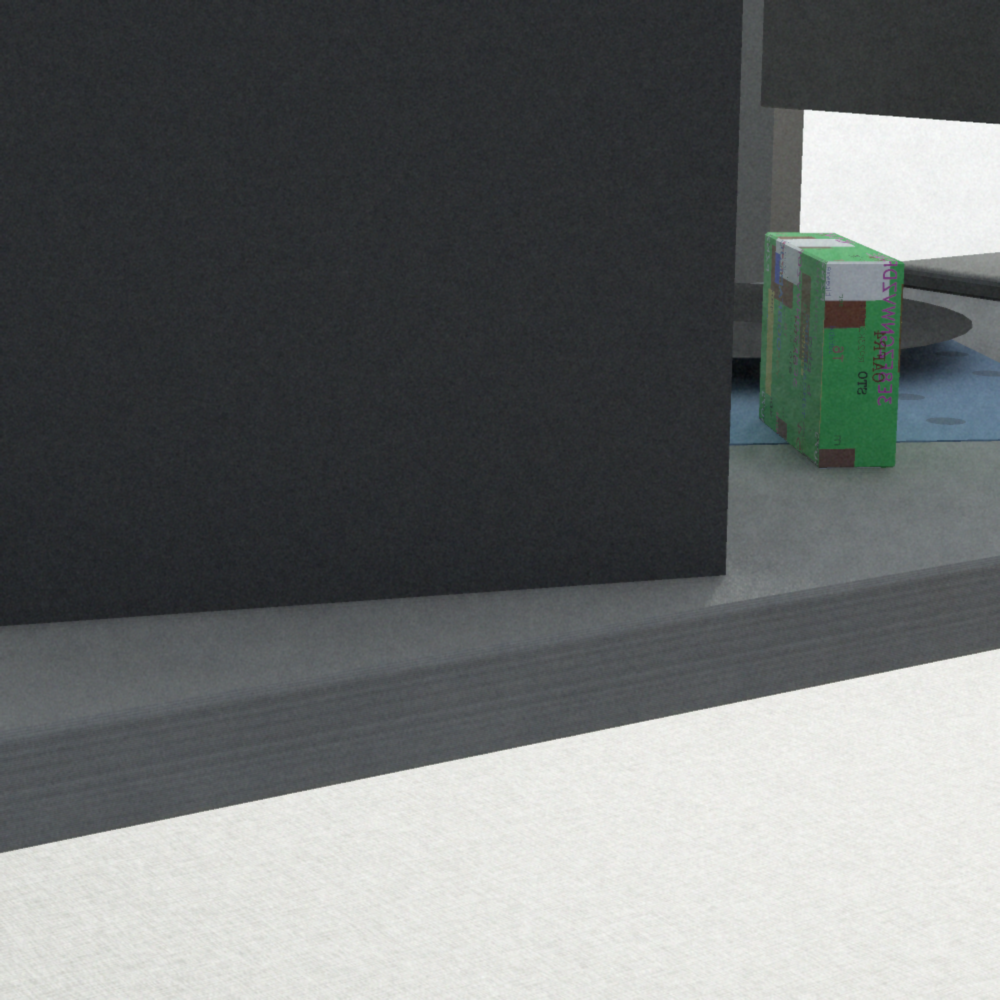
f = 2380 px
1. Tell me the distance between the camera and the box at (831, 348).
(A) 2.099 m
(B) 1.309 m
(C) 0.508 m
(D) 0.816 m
D
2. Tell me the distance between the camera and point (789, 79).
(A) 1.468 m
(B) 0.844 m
A
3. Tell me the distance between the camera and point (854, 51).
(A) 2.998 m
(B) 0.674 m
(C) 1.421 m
C
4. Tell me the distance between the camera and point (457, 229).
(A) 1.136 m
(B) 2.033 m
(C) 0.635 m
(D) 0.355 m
C
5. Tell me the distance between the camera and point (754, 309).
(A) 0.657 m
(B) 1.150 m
B
